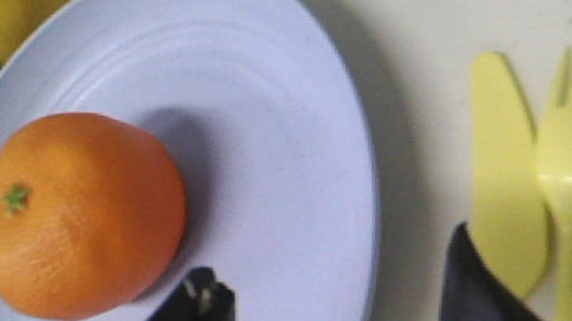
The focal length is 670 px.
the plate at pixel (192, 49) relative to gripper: 58 millimetres left, 3 millimetres up, 178 millimetres forward
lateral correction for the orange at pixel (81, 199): Left
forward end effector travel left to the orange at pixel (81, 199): 87 millimetres
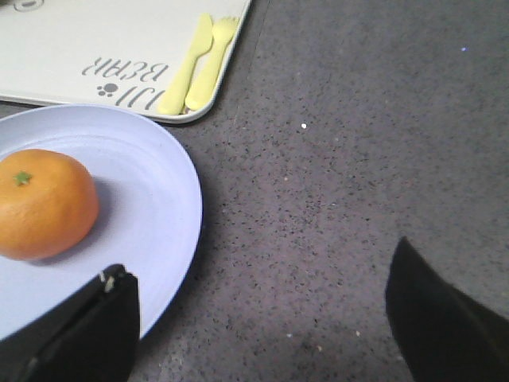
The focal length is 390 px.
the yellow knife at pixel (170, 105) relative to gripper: 78 millimetres left, 11 millimetres up, 257 millimetres forward
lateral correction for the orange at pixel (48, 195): Left
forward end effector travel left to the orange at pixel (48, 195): 124 millimetres
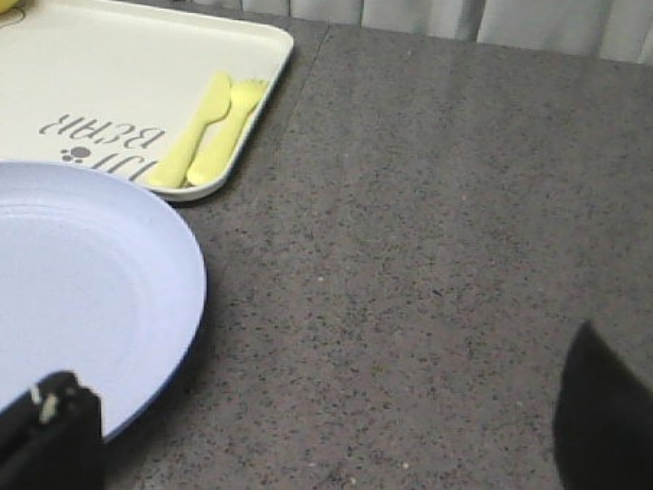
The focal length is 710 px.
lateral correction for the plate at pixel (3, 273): Left
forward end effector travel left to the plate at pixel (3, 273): 259 millimetres
